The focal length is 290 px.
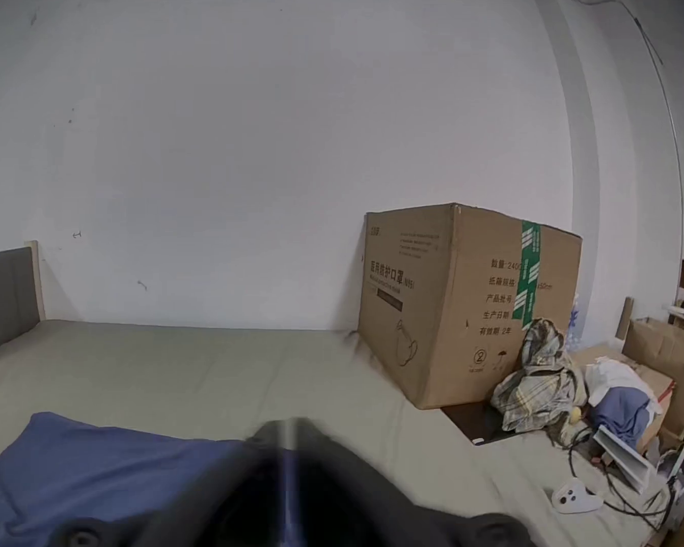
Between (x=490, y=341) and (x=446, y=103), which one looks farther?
(x=446, y=103)

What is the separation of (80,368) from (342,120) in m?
1.298

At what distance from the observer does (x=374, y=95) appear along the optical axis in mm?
1110

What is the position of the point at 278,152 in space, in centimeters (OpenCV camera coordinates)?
(-23.3, -47.9, 106.2)

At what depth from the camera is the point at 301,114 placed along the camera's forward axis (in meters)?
1.057

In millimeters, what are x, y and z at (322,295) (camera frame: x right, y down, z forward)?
(-79, 92, 1194)

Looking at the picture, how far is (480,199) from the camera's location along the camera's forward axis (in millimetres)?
1303

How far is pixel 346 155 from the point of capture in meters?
1.126

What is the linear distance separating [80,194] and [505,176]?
6.590ft

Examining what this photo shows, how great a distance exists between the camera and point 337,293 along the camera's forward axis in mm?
1208

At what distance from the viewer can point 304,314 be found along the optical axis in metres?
1.185

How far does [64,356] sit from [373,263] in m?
1.153

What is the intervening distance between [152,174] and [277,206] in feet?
1.758

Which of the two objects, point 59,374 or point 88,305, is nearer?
point 59,374

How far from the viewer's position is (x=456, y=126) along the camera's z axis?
3.987ft

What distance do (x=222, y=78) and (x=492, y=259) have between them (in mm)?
1166

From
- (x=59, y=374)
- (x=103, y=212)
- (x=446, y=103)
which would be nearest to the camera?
(x=59, y=374)

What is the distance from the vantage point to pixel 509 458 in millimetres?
476

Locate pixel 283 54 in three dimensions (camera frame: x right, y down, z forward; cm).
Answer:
(-20.2, -93.7, 99.4)

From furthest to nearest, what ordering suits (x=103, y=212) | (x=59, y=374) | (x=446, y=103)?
(x=446, y=103)
(x=103, y=212)
(x=59, y=374)

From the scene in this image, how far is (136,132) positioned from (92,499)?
125.1cm

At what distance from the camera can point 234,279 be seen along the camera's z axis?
109.5 centimetres

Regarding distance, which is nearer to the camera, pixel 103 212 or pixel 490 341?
pixel 490 341
